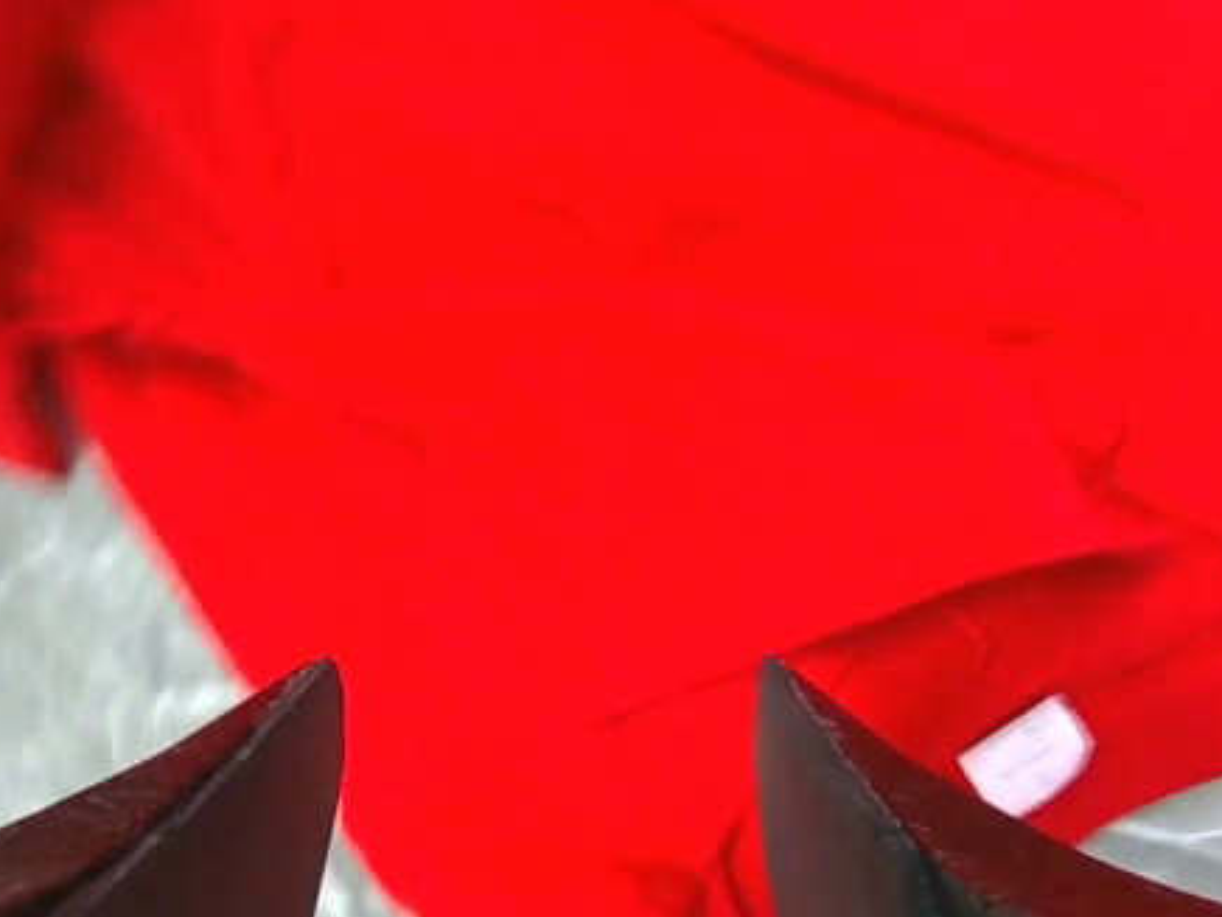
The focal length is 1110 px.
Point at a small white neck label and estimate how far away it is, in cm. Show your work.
Location: (1038, 755)
Edge pixels: (1007, 724), (1053, 794)
Apparent size = sqrt((1053 - 1007)^2 + (794 - 724)^2) = 84 px
True size: about 1.8 cm
Depth = focal length * true size / apparent size = 1110 * 1.8 / 84 = 23.8 cm
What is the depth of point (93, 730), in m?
0.32
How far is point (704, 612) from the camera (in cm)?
26.1
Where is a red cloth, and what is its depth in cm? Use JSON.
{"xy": [581, 298], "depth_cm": 26.1}
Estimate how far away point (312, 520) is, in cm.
28.6
